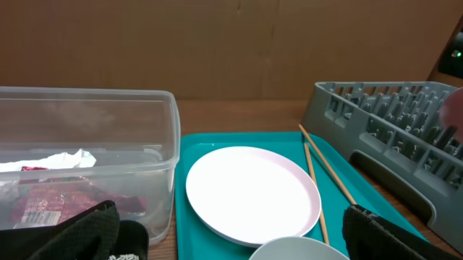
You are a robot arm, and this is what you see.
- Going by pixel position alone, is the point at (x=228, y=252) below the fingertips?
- Yes.
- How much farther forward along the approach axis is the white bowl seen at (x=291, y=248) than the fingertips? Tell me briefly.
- The white bowl seen at (x=291, y=248): 8.3 cm.
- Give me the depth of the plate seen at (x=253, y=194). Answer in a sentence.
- The plate seen at (x=253, y=194) sits about 33.5 cm away.
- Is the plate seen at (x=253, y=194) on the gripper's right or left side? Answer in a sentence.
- I'd say right.
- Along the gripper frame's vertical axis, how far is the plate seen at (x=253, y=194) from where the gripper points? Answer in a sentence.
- For the arm to point straight at the plate seen at (x=253, y=194), its up/down shift in gripper coordinates is 15.7 cm down.
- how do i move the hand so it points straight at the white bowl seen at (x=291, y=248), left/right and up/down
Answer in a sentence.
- 5.9 cm to the right and 13.0 cm down should do it.
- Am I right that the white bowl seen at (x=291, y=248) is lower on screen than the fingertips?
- Yes.
